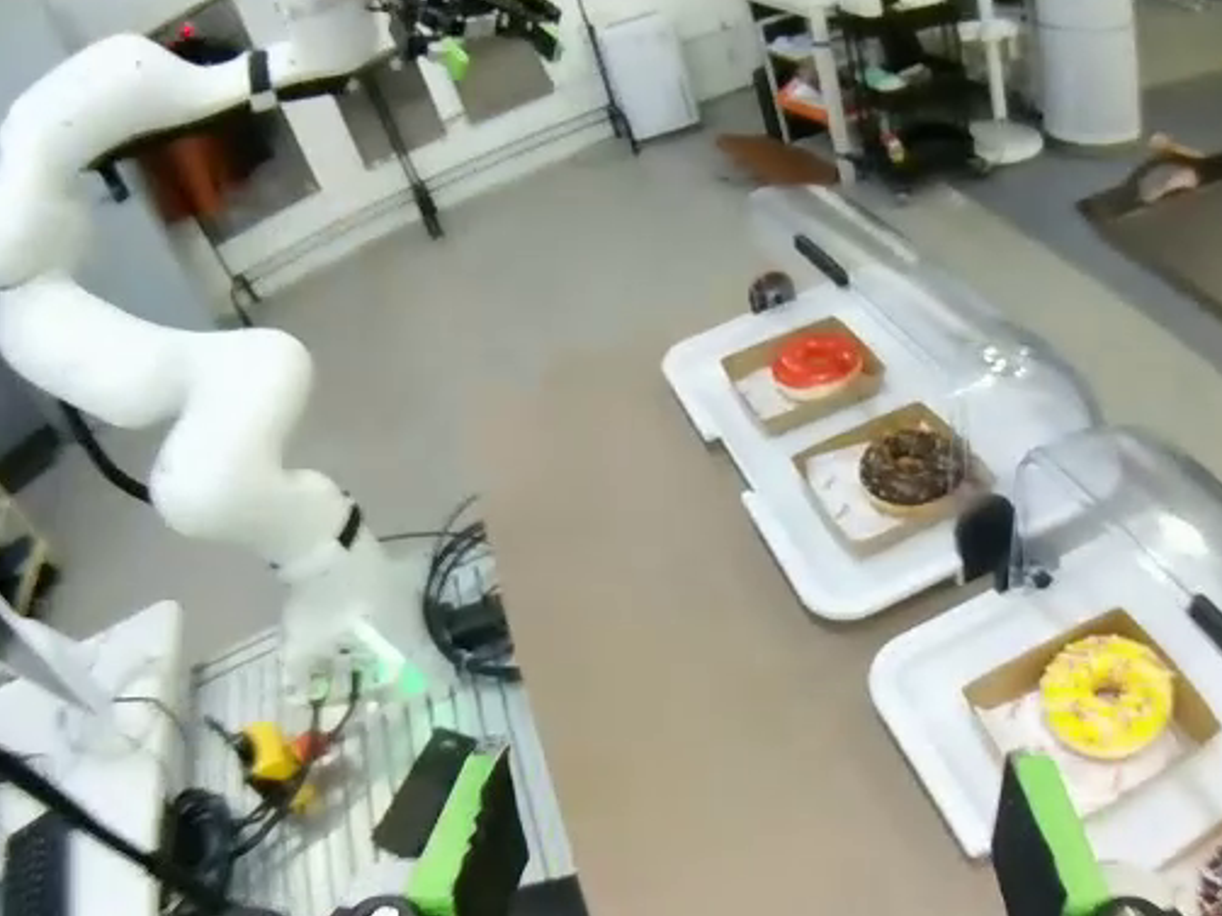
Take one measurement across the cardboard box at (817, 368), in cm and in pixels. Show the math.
Actual size: about 14.4 cm
Opposite edges: (743, 399), (869, 348)
Size in pixels = sqrt((869 - 743)^2 + (399 - 348)^2) = 136 px
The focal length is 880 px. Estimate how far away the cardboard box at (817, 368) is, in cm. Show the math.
Distance = focal length * actual size / size in pixels = 880 * 14.4 / 136 = 93.2 cm
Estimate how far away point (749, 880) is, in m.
0.576
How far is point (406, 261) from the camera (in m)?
3.653
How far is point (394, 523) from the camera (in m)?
2.361
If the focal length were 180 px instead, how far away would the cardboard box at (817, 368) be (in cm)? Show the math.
Distance = focal length * actual size / size in pixels = 180 * 14.4 / 136 = 19.1 cm
